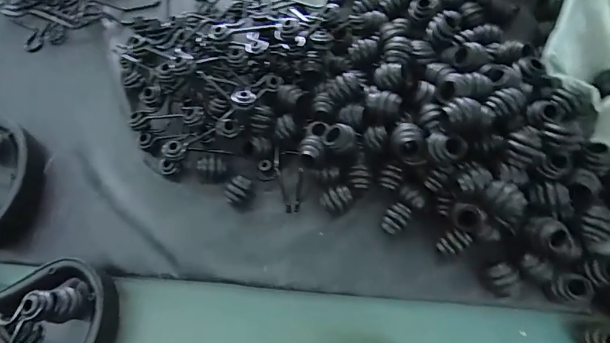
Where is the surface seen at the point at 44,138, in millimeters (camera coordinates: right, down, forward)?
(-503, -64, 708)

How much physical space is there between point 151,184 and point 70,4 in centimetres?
49.9

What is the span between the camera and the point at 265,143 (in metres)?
0.641

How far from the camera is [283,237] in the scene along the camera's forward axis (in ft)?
2.075

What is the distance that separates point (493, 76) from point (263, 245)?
0.470 metres

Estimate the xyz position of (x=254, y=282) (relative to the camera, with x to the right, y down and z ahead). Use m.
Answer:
(-0.084, 0.185, 0.606)

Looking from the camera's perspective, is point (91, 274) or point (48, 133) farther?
point (48, 133)

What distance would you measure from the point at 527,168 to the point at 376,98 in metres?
0.244

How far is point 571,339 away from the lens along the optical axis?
21.49 inches

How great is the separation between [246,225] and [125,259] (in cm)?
21.0

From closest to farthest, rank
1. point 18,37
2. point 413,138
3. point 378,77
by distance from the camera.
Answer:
point 413,138
point 378,77
point 18,37

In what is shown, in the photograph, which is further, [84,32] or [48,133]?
[84,32]

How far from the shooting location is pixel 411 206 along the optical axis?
0.594 meters

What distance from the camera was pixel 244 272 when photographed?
0.612 meters

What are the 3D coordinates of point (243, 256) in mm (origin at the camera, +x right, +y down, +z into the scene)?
(-106, 145, 624)

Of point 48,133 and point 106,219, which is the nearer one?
point 106,219

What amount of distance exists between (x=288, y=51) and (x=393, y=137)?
0.246 meters

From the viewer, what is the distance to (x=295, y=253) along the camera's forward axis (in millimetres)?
621

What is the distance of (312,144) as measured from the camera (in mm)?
601

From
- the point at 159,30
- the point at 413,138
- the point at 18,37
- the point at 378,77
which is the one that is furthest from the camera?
the point at 18,37

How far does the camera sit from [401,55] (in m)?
0.599

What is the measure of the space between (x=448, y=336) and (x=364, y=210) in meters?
0.232

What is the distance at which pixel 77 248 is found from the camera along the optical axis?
2.134ft
